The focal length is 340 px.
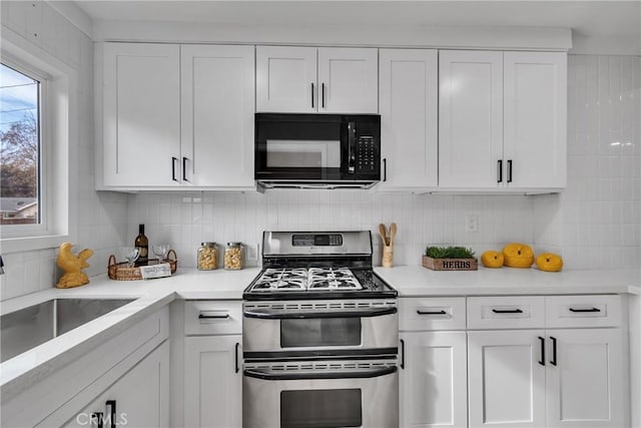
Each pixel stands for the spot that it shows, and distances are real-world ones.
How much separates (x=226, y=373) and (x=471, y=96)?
200cm

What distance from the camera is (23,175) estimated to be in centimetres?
156

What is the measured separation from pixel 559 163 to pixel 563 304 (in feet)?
2.71

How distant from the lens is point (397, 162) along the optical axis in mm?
1968

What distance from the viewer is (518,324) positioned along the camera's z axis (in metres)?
1.69

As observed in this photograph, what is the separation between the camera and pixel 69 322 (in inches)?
57.8

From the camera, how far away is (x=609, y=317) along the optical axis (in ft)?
5.59

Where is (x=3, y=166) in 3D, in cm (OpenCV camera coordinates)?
(-137, -20, 146)

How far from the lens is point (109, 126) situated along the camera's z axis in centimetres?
189

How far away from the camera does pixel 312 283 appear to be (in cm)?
174

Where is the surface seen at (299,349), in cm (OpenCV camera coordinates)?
(-9, 62, 156)

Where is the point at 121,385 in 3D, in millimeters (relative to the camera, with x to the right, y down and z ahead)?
(-708, 610, 1204)

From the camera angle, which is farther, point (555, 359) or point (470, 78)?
point (470, 78)

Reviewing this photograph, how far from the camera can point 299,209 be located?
2.28m

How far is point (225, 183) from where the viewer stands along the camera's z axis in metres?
1.92

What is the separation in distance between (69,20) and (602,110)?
10.3 ft

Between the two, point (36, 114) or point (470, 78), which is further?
point (470, 78)

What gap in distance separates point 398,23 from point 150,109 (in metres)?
1.48

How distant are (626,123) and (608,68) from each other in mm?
373

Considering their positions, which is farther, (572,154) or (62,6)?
(572,154)

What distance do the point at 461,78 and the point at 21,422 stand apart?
2316mm
